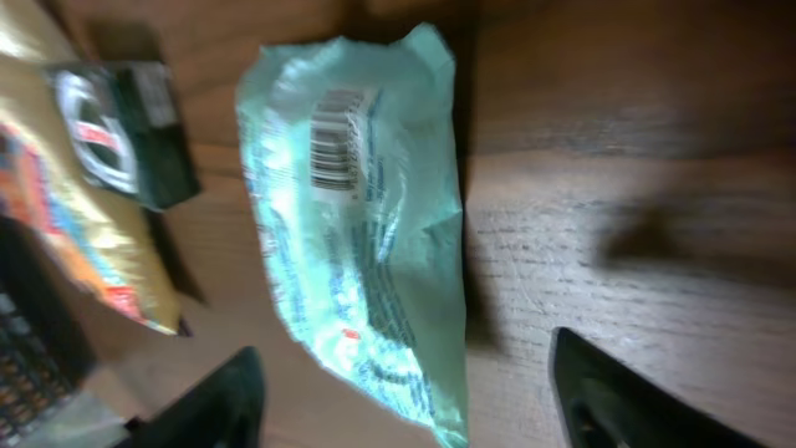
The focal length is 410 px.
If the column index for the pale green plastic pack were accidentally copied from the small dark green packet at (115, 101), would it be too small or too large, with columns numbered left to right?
Too small.

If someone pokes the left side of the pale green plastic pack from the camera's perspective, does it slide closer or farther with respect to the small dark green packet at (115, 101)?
Farther.

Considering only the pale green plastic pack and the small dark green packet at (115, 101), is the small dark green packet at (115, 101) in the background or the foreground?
The background.

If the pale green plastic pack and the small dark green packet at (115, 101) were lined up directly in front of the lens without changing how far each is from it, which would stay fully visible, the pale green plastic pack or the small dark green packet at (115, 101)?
The pale green plastic pack.

